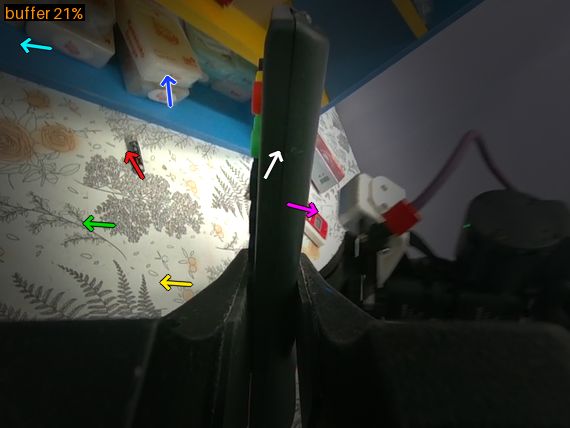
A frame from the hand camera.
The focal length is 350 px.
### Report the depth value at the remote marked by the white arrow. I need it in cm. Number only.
7.7

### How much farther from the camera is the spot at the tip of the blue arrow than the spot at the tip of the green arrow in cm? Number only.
7.5

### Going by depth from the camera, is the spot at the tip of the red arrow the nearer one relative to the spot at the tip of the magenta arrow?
Yes

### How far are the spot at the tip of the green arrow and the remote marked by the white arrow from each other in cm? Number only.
26.9

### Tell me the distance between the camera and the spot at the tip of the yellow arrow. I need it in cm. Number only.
32.4

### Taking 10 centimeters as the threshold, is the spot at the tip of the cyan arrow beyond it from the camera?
Yes

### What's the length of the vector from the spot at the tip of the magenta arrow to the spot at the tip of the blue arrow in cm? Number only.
30.3

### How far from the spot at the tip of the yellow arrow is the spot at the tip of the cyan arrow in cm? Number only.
24.2

